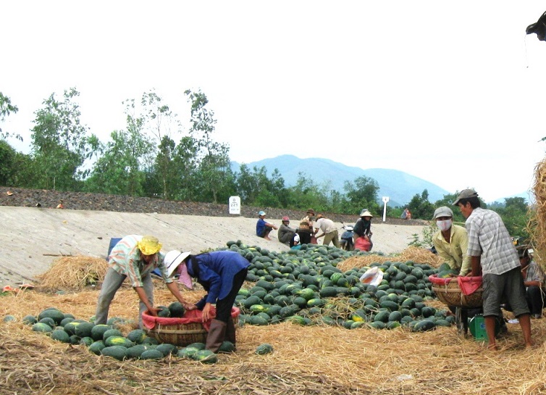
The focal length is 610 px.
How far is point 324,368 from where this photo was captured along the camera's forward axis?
19.9 feet

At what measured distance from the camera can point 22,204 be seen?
17688 millimetres

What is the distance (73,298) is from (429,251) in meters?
7.42

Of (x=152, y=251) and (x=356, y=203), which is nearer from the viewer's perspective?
(x=152, y=251)

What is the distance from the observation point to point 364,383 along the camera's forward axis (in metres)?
5.61

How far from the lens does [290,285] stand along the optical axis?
10.1 meters

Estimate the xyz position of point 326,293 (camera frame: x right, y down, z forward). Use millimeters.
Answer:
(855, 1547, 9812)

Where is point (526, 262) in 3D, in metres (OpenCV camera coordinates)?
(3.12, 0.80, 7.54)

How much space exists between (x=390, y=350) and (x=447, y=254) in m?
1.41

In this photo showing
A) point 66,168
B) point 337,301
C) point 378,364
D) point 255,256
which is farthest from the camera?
point 66,168

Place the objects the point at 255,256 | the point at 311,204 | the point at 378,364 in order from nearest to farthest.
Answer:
the point at 378,364
the point at 255,256
the point at 311,204

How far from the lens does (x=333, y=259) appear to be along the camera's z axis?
14.0 meters

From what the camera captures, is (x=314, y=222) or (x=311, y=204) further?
(x=311, y=204)

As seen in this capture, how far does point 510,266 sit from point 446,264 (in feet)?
3.66

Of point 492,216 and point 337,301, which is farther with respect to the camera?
point 337,301

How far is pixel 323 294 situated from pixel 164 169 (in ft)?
97.1

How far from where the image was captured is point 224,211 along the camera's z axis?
25969mm

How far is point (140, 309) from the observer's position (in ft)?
24.5

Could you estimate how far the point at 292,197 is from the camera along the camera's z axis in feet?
147

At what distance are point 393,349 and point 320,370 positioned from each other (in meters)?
1.55

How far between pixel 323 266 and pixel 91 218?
787cm

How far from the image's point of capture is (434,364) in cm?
630

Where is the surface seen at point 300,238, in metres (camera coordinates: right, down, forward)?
(0.81, 1.23, 18.23)
